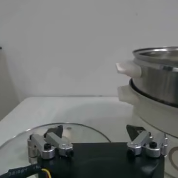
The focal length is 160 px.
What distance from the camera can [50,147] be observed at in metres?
0.155

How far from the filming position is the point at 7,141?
0.410m

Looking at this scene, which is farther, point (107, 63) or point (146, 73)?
point (107, 63)

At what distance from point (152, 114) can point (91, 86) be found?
40.8 centimetres

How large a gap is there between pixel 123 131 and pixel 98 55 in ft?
1.063

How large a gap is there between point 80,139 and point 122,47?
0.396 m

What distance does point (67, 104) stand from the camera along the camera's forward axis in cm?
62.6

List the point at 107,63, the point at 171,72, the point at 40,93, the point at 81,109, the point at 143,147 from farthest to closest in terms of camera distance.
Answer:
1. the point at 40,93
2. the point at 107,63
3. the point at 81,109
4. the point at 171,72
5. the point at 143,147

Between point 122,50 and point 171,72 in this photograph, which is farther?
point 122,50

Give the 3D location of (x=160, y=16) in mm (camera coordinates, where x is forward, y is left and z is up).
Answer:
(575, -257, 263)

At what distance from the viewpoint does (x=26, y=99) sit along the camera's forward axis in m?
0.686

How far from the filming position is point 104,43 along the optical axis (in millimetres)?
624

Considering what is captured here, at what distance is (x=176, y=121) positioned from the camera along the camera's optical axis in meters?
0.263

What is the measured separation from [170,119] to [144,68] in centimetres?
10.0

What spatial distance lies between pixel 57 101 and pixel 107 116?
0.228m

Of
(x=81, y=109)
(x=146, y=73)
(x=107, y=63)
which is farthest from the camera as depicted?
(x=107, y=63)

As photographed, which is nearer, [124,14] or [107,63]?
[124,14]

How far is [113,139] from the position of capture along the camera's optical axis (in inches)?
16.39

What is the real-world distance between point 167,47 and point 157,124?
254 mm

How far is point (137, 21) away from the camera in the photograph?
0.588 metres

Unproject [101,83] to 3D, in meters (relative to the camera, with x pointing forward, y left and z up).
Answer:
(0.680, -0.054, 0.021)

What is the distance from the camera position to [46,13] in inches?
23.69

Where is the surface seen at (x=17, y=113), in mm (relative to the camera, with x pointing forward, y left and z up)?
(566, 257, -88)
